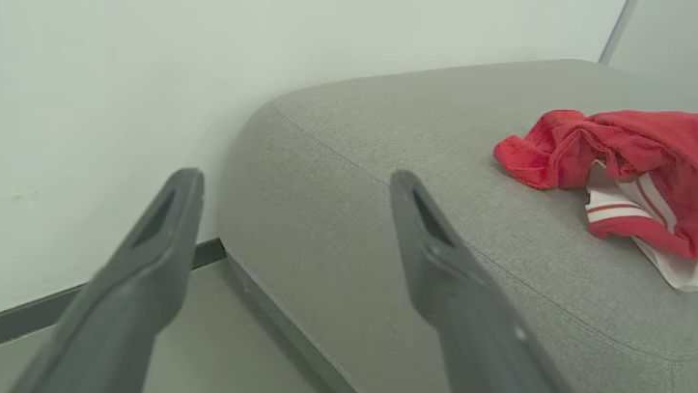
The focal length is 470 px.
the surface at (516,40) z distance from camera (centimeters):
114.4
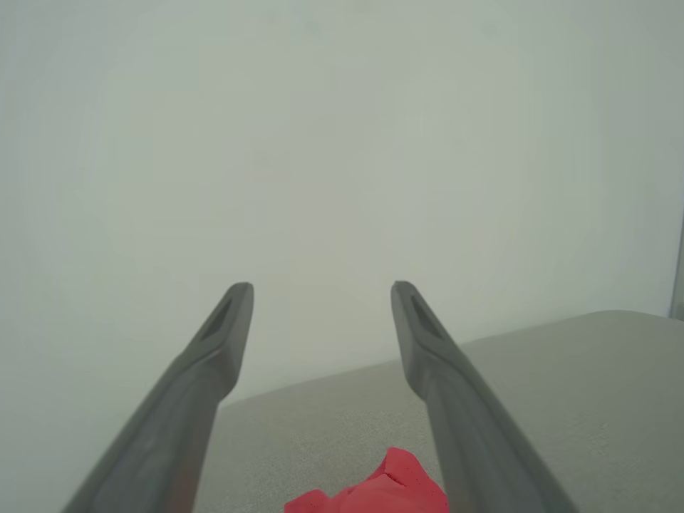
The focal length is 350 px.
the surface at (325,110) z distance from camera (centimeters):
57.9
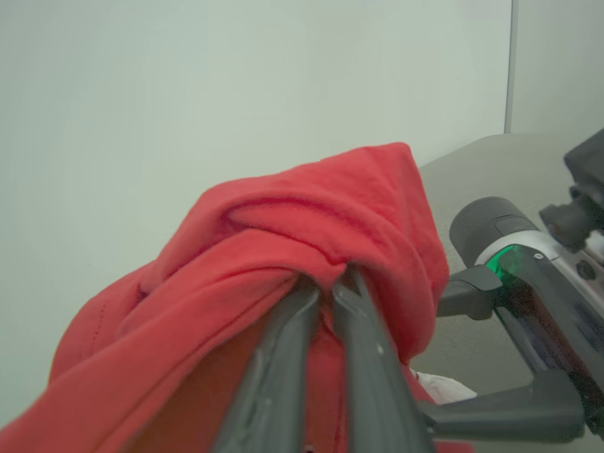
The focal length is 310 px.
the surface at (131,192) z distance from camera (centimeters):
49.3
